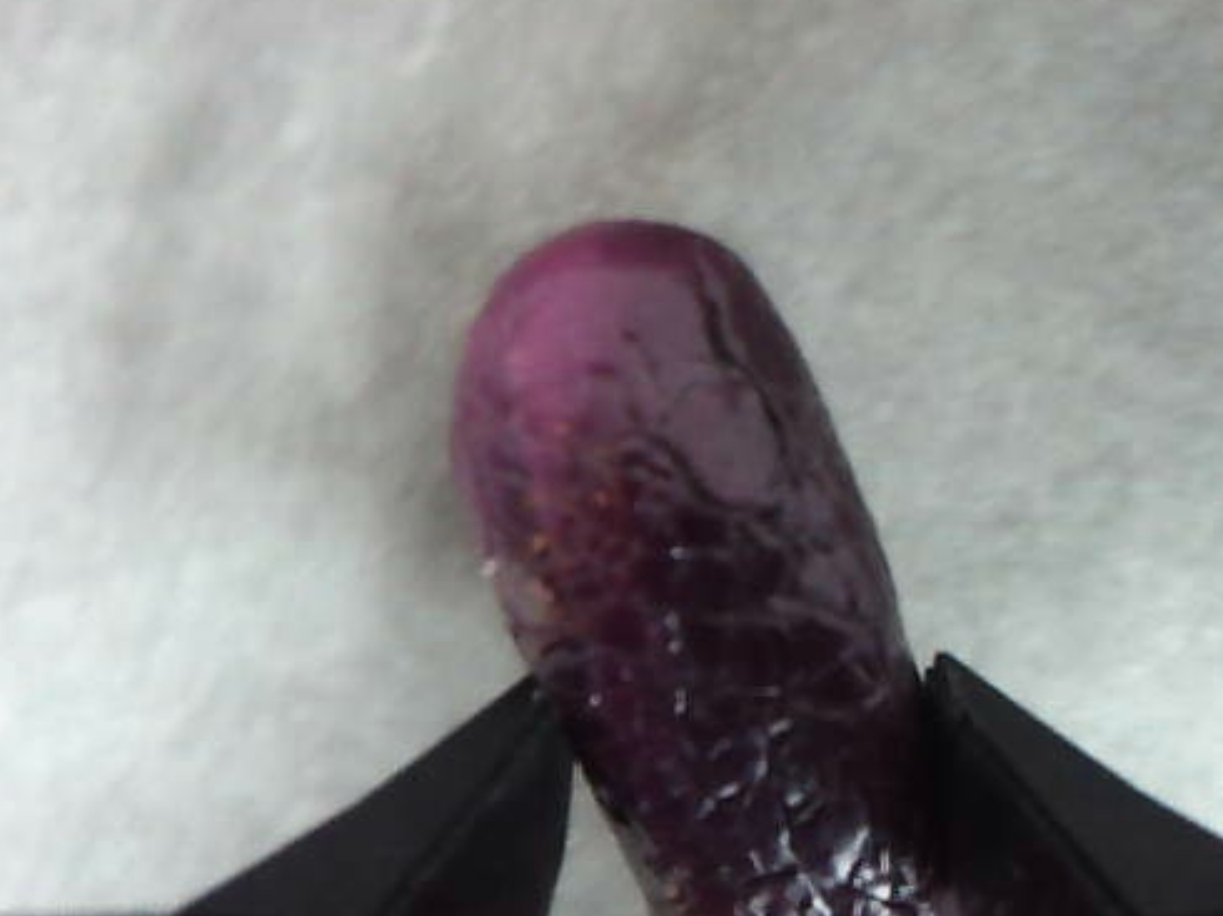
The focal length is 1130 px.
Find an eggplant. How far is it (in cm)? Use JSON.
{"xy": [700, 660], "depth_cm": 10.8}
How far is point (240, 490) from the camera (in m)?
0.149
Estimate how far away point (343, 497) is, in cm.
15.0
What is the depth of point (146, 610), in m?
0.151
